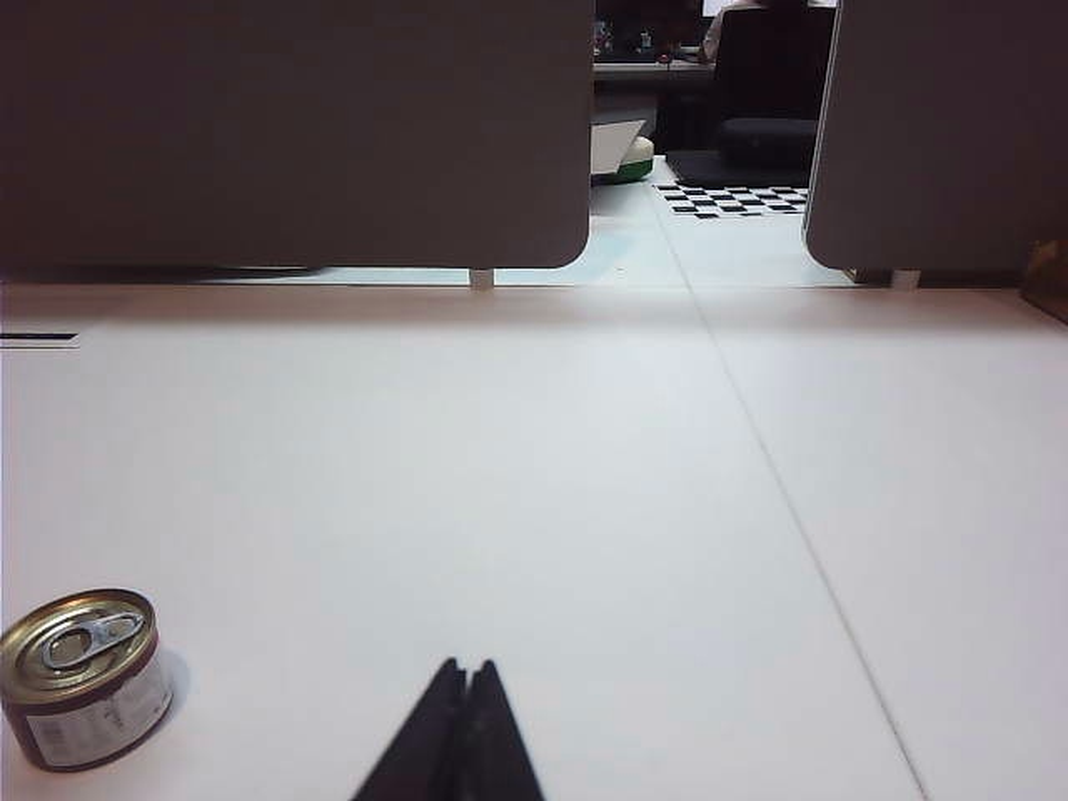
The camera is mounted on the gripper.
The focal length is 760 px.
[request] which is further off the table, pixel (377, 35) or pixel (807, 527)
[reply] Pixel (377, 35) is higher.
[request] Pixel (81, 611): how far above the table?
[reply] Its height is 0.037 meters.
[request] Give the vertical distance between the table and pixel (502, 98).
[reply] Its height is 0.171 meters.
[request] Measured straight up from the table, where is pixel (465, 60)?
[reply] Its height is 0.200 meters.
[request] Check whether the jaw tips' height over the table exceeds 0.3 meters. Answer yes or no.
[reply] no
